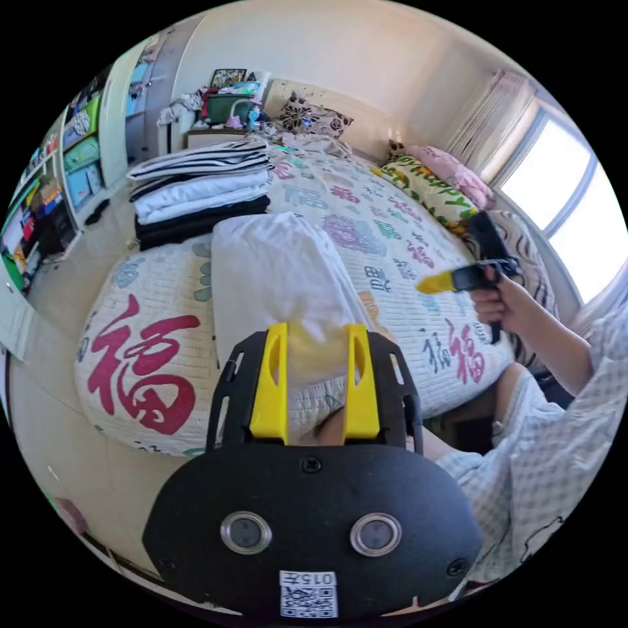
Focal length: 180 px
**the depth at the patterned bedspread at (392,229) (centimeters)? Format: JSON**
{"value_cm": 65.8}

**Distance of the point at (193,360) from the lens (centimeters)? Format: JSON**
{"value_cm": 23.7}

